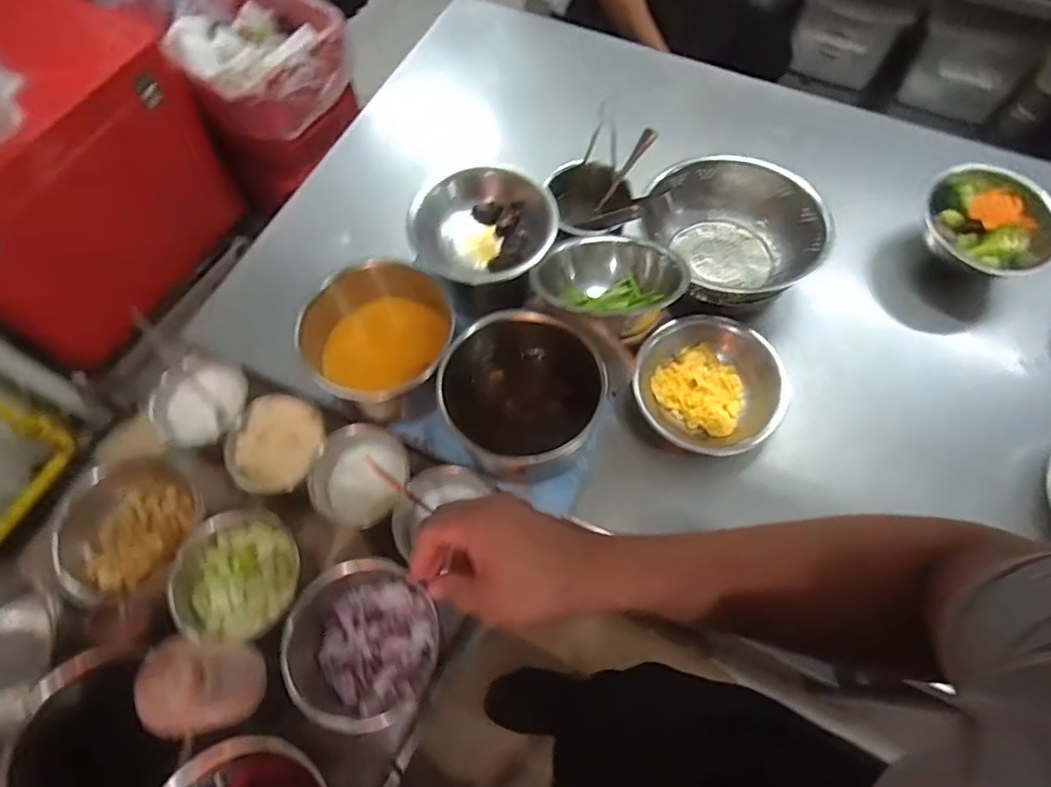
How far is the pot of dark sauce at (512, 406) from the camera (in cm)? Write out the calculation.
Opposite edges: (435, 391), (609, 391)
Physical span ≈ 19.7 cm
Span in pixels = 609 - 435 = 174 px
Focal length ≈ 590 px
Depth = focal length · physical span / span in pixels = 590 · 19.7 / 174 = 66.8 cm
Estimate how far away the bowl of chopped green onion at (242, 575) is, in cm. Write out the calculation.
Opposite edges: (169, 575), (299, 575)
Physical span ≈ 15.3 cm
Span in pixels = 299 - 169 = 130 px
Depth = focal length · physical span / span in pixels = 590 · 15.3 / 130 = 69.4 cm
